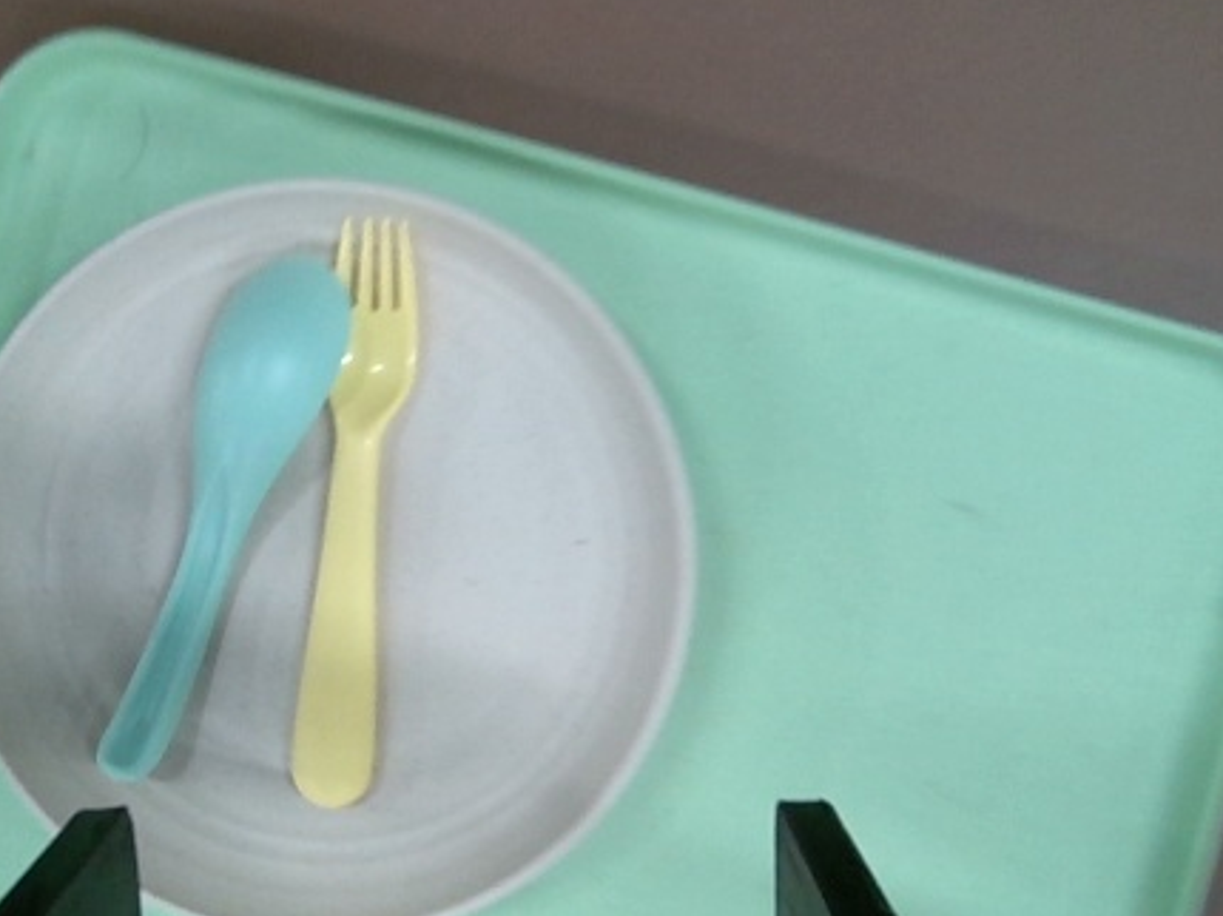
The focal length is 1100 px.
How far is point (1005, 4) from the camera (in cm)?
30.4
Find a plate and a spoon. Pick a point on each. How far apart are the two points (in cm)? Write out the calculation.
Plate: pixel (538, 513), depth ≈ 30.0 cm
Spoon: pixel (268, 376), depth ≈ 28.1 cm
Offset in the image plane ≈ 7.8 cm
Depth offset = 30.0 - 28.1 = 1.9 cm
Straight-line distance = √(offset in the image plane² + depth offset²) = √(7.8² + 1.9²) = 8.0 cm
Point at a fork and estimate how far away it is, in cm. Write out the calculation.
Pixel: (374, 263)
Opposite edges: (331, 807), (384, 220)
Size in the image = √((384 - 331)² + (807 - 220)²) = 589 px
Real size ≈ 15.7 cm
Depth = focal length × real size / size in the image = 1100 × 15.7 / 589 = 29.3 cm
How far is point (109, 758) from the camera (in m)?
0.29
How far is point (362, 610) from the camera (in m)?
0.29
